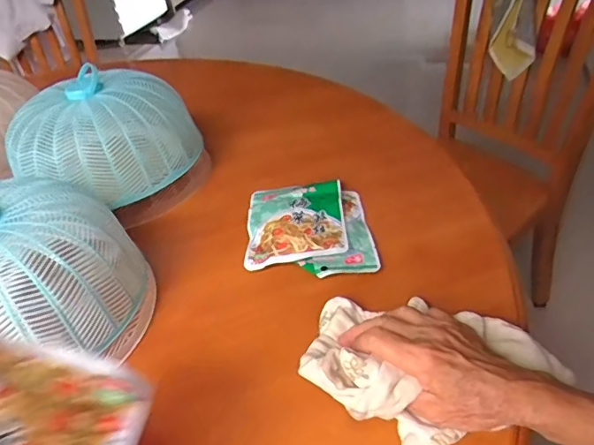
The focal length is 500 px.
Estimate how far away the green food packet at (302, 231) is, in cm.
57.4
